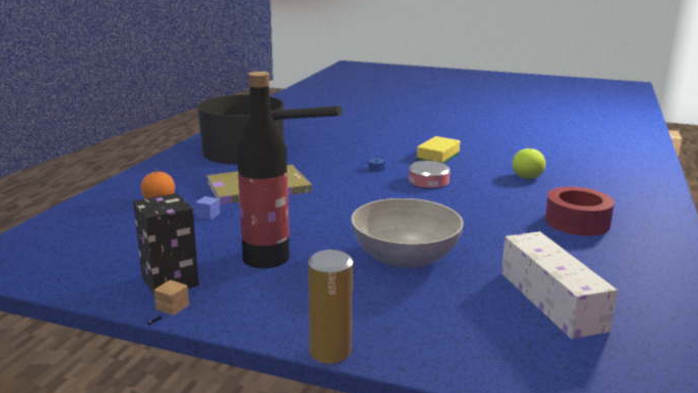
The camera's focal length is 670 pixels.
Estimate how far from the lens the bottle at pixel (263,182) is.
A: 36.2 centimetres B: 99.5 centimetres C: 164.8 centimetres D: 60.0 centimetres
B: 99.5 centimetres
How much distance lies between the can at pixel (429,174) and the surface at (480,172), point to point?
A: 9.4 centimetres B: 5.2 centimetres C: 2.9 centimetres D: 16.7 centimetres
D: 16.7 centimetres
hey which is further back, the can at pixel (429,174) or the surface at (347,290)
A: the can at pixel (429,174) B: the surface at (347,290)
A: the can at pixel (429,174)
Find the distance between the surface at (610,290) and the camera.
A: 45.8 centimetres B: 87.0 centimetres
B: 87.0 centimetres
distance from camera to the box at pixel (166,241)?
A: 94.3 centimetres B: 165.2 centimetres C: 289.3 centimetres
A: 94.3 centimetres
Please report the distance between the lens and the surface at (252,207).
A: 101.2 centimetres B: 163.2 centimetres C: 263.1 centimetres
A: 101.2 centimetres
